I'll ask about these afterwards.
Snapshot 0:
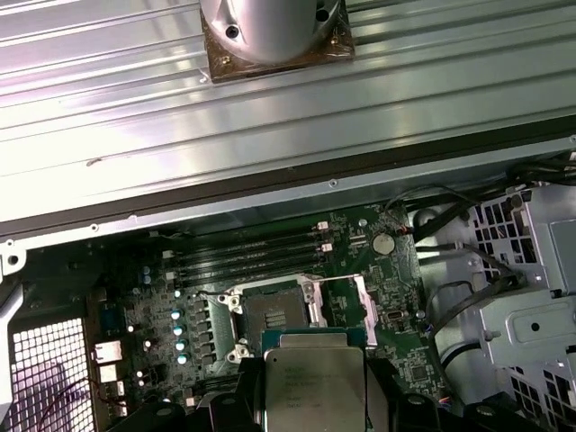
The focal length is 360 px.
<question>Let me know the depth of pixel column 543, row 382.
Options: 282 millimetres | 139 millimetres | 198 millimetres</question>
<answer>282 millimetres</answer>
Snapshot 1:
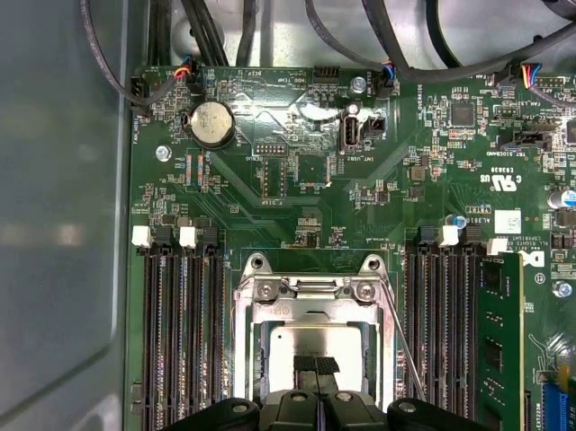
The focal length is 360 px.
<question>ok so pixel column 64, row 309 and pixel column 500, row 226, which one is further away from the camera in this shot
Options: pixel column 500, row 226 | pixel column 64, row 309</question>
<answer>pixel column 500, row 226</answer>
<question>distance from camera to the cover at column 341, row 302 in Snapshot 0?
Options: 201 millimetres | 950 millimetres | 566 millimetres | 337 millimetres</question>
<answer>337 millimetres</answer>
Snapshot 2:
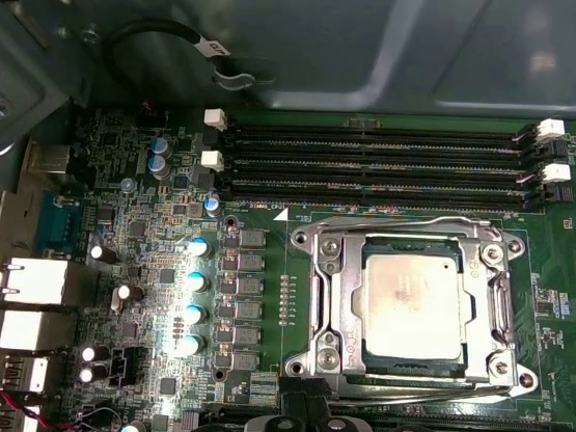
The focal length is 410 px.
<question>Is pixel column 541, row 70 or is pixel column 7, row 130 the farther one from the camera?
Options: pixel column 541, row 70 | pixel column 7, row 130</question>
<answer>pixel column 541, row 70</answer>
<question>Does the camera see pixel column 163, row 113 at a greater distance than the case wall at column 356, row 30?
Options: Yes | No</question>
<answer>Yes</answer>
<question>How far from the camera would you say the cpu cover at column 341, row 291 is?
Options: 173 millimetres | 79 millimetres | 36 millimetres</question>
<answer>173 millimetres</answer>
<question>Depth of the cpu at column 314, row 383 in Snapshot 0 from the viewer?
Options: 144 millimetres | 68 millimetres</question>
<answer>144 millimetres</answer>
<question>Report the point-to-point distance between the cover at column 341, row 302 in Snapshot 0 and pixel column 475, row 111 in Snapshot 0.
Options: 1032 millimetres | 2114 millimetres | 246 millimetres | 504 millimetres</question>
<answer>246 millimetres</answer>
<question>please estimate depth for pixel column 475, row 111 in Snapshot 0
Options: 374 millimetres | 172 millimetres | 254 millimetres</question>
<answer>374 millimetres</answer>
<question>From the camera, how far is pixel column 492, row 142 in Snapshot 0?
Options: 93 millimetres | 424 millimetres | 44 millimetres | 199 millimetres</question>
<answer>199 millimetres</answer>
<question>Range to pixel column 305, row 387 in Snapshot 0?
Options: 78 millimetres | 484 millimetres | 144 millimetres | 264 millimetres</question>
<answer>144 millimetres</answer>
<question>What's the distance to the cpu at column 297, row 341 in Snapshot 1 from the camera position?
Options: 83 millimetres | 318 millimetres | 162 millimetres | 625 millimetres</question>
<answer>162 millimetres</answer>
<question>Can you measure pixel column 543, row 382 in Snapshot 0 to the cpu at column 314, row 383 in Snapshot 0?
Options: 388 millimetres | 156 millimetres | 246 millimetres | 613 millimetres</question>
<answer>246 millimetres</answer>
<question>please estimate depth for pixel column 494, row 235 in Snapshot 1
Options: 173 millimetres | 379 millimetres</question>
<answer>173 millimetres</answer>
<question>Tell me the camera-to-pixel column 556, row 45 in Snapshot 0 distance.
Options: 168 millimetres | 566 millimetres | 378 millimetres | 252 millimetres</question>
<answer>378 millimetres</answer>
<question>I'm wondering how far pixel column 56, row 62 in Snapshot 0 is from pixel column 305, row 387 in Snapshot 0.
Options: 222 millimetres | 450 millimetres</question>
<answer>450 millimetres</answer>
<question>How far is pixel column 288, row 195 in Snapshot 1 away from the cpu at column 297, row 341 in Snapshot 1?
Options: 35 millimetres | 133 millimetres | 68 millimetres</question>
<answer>68 millimetres</answer>
